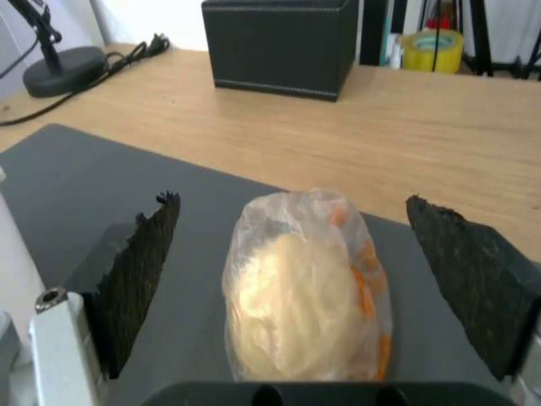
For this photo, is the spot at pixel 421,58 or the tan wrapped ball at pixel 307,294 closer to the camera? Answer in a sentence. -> Comparing how far the spot at pixel 421,58 and the tan wrapped ball at pixel 307,294 are from the camera, the nearer is the tan wrapped ball at pixel 307,294.
